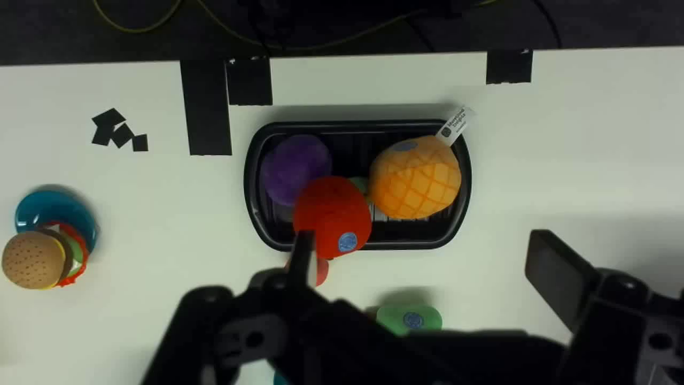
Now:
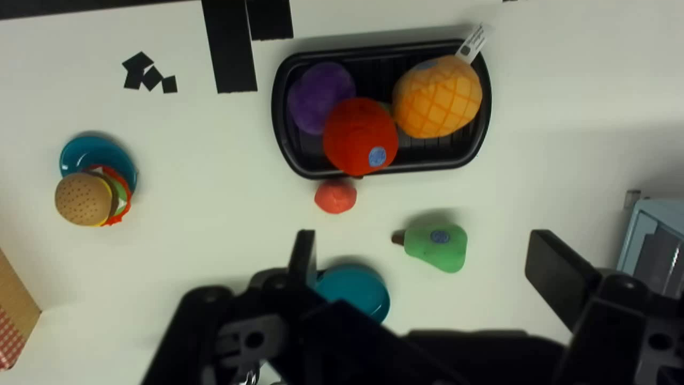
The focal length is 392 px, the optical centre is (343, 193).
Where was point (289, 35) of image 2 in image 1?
[268, 102]
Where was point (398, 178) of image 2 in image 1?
[374, 252]
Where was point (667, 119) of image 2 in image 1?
[649, 211]
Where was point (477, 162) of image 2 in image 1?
[455, 242]
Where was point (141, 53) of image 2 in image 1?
[113, 110]
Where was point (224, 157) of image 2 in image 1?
[191, 220]
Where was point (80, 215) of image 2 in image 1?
[27, 279]
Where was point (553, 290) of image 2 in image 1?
on the gripper
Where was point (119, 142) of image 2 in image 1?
[81, 198]
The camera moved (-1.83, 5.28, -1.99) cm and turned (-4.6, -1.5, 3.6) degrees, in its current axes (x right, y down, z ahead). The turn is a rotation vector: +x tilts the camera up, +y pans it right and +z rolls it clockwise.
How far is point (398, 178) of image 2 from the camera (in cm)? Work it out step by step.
In image 1: (374, 252)
Lens distortion: small
Without the rotation = (374, 252) rotated by (4.6, 1.5, -3.6) degrees = (387, 218)
Disparity in y = 218 − 178 = 40 px
Pixels from centre = 218 − 193 = 25 px
Depth = (focal length × move down − pixels from centre × move ahead) / disparity = (392 × 5.28 − 25 × (-1.99)) / 40 = (2069.76 − (-49.75)) / 40 = 2119.51 / 40 = 53.0 cm
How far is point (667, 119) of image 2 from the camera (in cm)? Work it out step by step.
In image 1: (649, 211)
Lens distortion: small
Without the rotation = (649, 211) rotated by (4.6, 1.5, -3.6) degrees = (666, 160)
Disparity in y = 160 − 119 = 41 px
Pixels from centre = 160 − 193 = -33 px
Depth = (focal length × move down − pixels from centre × move ahead) / disparity = (392 × 5.28 − (-33) × (-1.99)) / 41 = (2069.76 − 65.67) / 41 = 2004.09 / 41 = 48.9 cm
